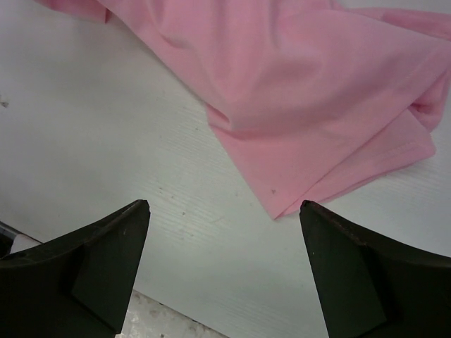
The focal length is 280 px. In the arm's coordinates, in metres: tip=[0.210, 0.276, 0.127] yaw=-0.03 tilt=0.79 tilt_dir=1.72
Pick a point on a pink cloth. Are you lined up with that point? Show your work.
Pink cloth: at (325, 94)
Going straight down, the gripper lands at: (248, 178)
Gap right in the picture ≈ 0.067 m
Gap up in the picture ≈ 0.073 m
Picture right, in the arm's axes = (cos(yaw), sin(yaw)) = (cos(-0.03), sin(-0.03)) = (1.000, -0.030)
Picture up, in the arm's axes = (-sin(yaw), cos(yaw)) = (0.030, 1.000)
Move = gap right × picture right + gap up × picture up = 0.067 × (1.000, -0.030) + 0.073 × (0.030, 1.000) = (0.069, 0.071) m
Target = tip + move = (0.210, 0.276) + (0.069, 0.071) = (0.279, 0.347) m
Distance to move = √(0.069² + 0.071²) = 0.099 m
Lined up (within 0.02 m)? 0.099 ≥ 0.02, so no
